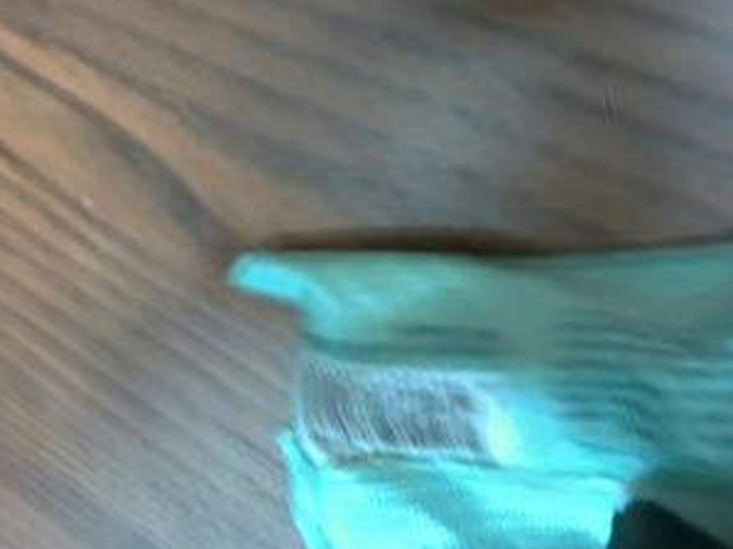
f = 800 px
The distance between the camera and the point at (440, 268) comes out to 117 mm.
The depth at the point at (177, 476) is 139 mm.
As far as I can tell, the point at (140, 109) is 123 mm from the camera.
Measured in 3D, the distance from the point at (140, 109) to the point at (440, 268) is 53 mm.
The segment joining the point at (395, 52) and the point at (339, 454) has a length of 58 mm.
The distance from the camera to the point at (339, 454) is 116 mm.
